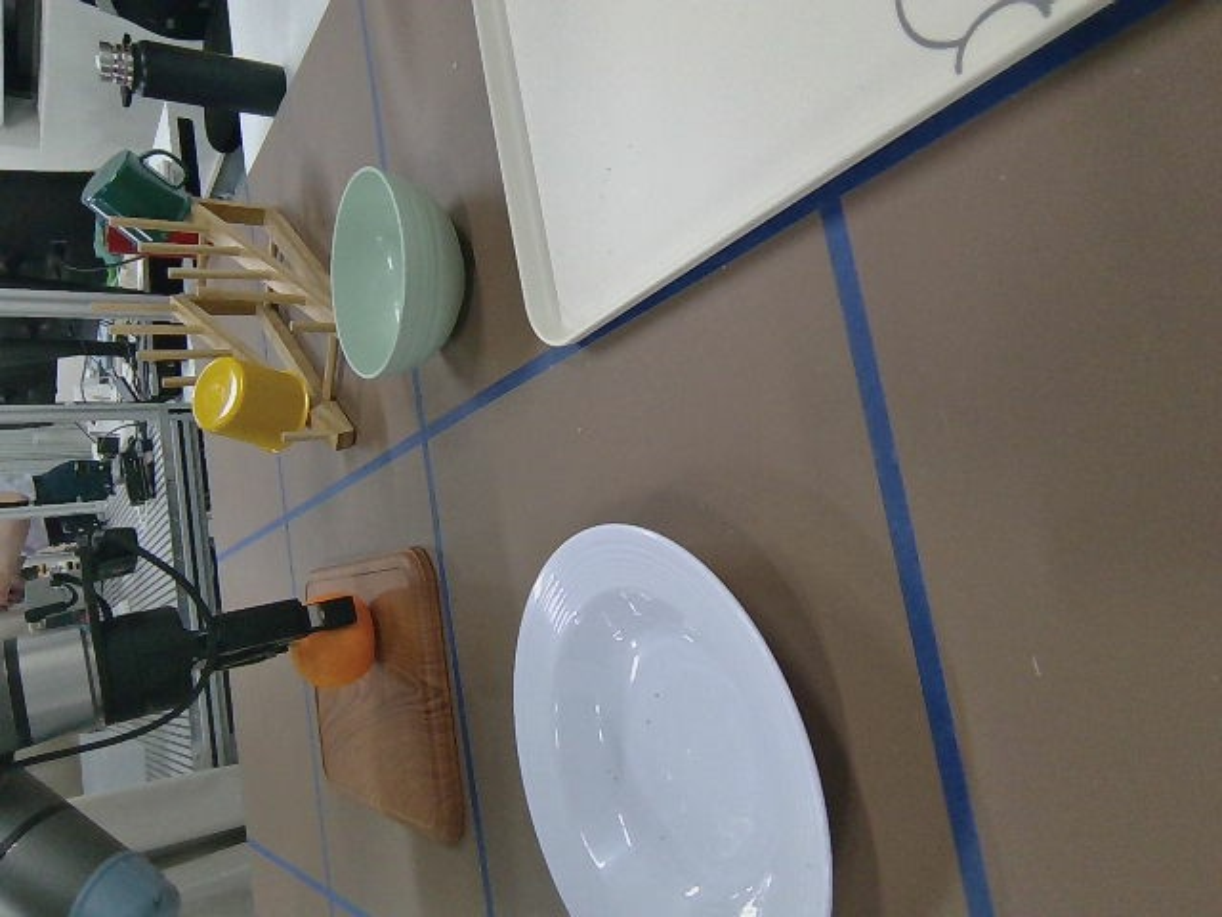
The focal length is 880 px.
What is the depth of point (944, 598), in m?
0.30
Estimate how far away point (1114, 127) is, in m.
0.25
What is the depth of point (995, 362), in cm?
27.9
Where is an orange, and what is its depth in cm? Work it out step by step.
Position in the image: (329, 658)
Opposite edges: (305, 677), (373, 623)
Apparent span = sqrt((373 - 305)**2 + (677 - 623)**2) = 87 px
Actual span ~ 6.6 cm
Depth = focal length * actual span / apparent span = 880 * 6.6 / 87 = 66.8 cm
